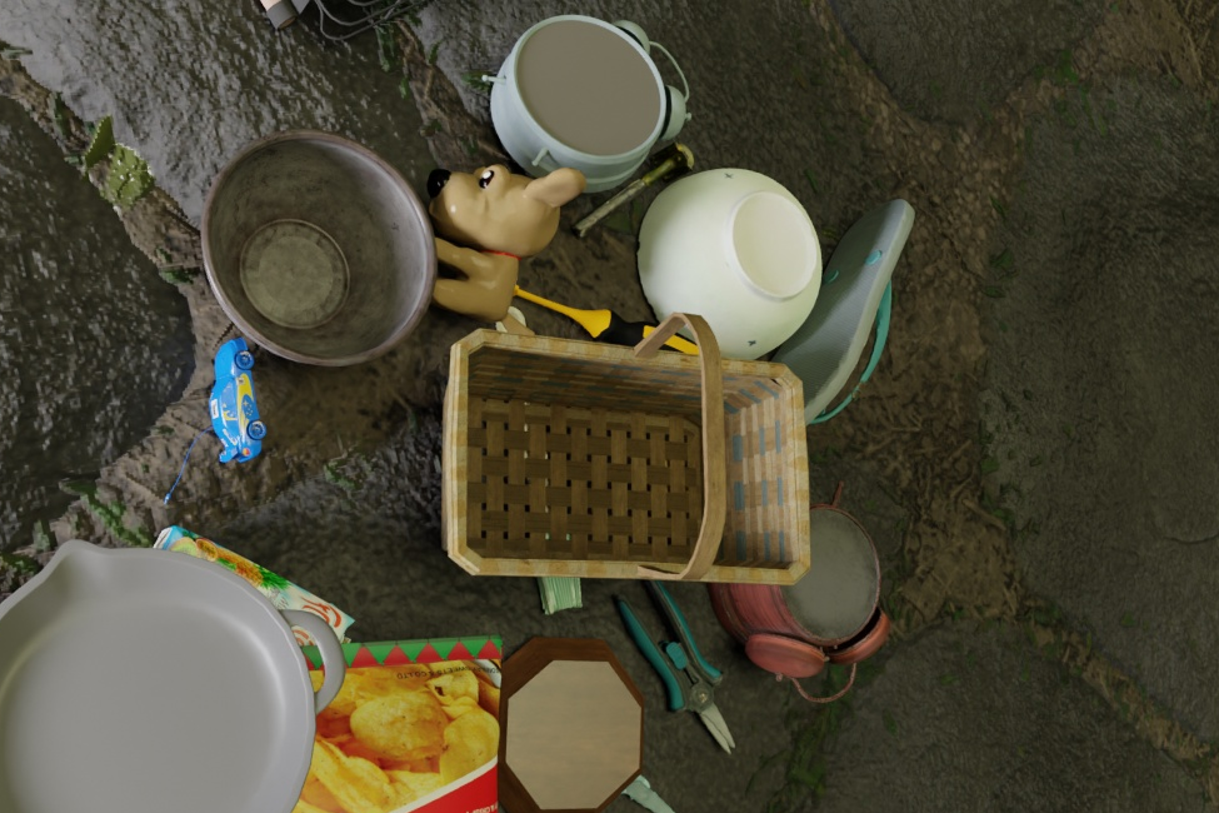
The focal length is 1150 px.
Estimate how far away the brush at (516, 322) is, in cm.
80.3
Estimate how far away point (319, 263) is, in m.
0.678
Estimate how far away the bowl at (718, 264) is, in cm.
87.6
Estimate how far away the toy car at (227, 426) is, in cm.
68.4
